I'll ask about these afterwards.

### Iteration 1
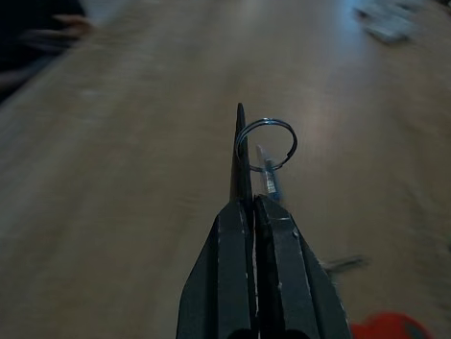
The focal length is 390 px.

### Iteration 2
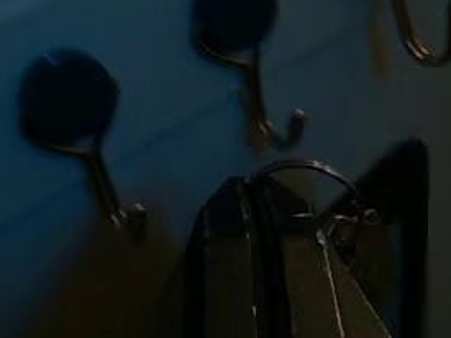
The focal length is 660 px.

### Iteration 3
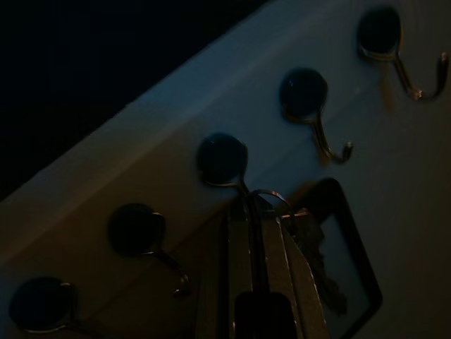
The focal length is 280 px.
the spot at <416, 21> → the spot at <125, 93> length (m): 0.127
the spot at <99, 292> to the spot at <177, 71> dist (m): 0.085
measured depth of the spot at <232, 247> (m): 0.082
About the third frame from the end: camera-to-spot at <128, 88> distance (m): 0.456
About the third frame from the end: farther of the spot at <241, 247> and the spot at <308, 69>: spot at <308, 69>
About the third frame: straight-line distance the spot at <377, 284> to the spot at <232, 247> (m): 0.112
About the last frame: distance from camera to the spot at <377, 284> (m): 0.150
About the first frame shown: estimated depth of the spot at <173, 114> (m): 0.418
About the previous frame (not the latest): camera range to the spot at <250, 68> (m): 0.144
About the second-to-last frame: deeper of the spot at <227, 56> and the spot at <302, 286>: spot at <227, 56>
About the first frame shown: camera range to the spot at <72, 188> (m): 0.339
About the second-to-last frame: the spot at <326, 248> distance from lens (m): 0.090
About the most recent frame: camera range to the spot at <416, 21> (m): 0.122
